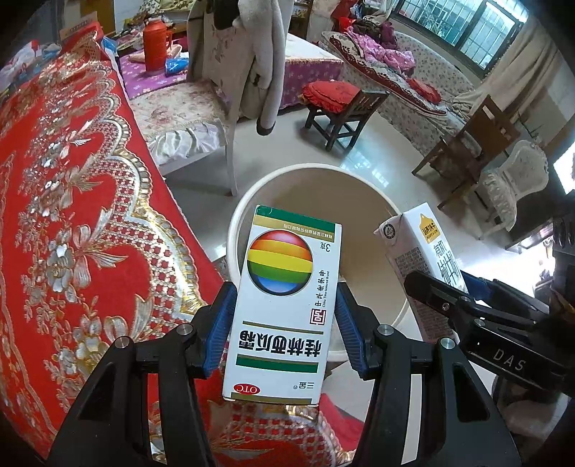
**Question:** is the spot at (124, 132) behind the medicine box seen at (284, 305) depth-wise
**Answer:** Yep

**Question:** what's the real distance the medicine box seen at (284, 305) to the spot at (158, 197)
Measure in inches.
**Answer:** 6.9 inches

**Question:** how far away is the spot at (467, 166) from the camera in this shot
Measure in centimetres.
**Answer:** 111.5 centimetres

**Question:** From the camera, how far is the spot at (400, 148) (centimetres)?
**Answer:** 164.7 centimetres

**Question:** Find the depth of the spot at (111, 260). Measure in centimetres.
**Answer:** 15.4 centimetres

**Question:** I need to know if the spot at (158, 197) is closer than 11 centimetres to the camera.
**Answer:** Nope

